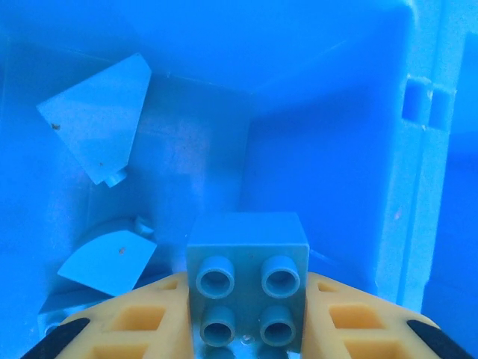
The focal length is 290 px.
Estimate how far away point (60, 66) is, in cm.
14.1
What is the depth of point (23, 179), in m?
0.141
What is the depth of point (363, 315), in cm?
6.7
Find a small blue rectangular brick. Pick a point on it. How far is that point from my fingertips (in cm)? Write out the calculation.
Where the fingertips would meet: at (246, 290), depth ≈ 9.3 cm
Small blue rectangular brick: at (248, 258), depth ≈ 7.2 cm
Forward = object depth - fingertip depth = 7.2 - 9.3 = -2.1 cm
Right of the fingertips ≈ 0.0 cm
Down from the fingertips ≈ -1.6 cm
Distance = sqrt(forward^2 + right^2 + down^2) = sqrt((-2.1)^2 + 0.0^2 + (-1.6)^2) = 2.6 cm
